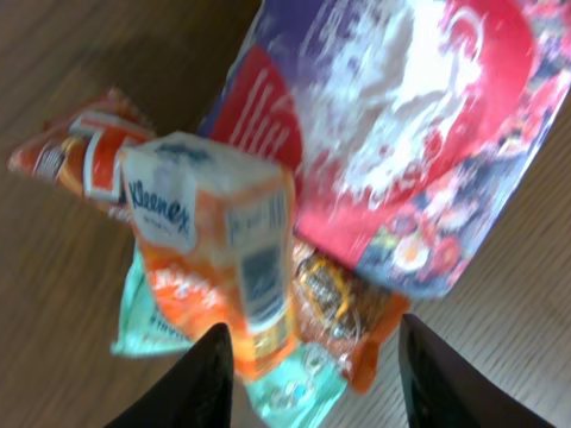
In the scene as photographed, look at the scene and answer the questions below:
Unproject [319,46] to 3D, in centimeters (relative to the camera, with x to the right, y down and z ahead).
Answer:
(1.3, -6.2, 14.3)

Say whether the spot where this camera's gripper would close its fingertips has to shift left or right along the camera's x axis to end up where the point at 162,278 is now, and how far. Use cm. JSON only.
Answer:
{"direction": "left", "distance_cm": 4.6}

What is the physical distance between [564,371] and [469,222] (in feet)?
0.415

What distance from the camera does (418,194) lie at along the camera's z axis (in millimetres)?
145

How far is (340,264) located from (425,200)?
43 millimetres

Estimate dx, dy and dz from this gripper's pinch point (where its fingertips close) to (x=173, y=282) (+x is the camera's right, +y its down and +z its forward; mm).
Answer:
(-42, -12, 36)

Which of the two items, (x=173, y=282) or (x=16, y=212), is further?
(x=16, y=212)

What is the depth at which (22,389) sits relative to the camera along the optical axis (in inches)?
8.84

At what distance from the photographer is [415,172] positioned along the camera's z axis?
0.144 metres

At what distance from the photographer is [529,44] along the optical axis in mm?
136

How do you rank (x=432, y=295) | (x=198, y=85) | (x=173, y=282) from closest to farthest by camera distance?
(x=173, y=282)
(x=432, y=295)
(x=198, y=85)

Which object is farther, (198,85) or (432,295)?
(198,85)

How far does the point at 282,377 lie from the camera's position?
17.4cm

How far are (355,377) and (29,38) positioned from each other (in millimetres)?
241

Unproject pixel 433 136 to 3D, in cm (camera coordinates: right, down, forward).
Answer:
(5.6, -2.9, 14.2)

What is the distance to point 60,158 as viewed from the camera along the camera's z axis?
0.460ft

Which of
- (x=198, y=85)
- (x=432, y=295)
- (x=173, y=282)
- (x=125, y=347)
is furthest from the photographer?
(x=198, y=85)

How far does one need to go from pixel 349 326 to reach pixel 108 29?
195mm

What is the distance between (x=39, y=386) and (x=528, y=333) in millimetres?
272

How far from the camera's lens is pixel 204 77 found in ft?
0.673

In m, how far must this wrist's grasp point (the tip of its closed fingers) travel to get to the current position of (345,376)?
0.092

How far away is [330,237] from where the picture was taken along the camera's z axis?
15.3 centimetres

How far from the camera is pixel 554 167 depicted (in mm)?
193

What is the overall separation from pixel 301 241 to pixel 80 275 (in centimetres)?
13.5

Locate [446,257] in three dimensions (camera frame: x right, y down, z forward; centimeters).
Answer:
(6.3, 1.7, 14.8)

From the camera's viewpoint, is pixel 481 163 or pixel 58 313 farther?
pixel 58 313

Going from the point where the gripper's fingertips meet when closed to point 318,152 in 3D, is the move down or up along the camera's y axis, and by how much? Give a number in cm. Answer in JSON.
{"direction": "up", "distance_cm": 5.8}
